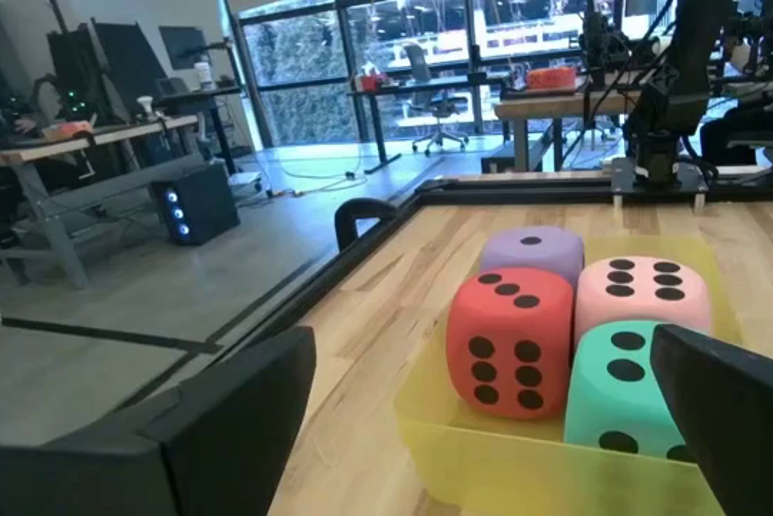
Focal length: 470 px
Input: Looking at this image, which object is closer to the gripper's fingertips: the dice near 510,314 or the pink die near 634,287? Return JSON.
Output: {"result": "dice"}
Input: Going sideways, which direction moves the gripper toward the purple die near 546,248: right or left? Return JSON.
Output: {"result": "right"}
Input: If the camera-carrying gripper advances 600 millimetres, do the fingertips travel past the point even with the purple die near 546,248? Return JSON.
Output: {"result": true}
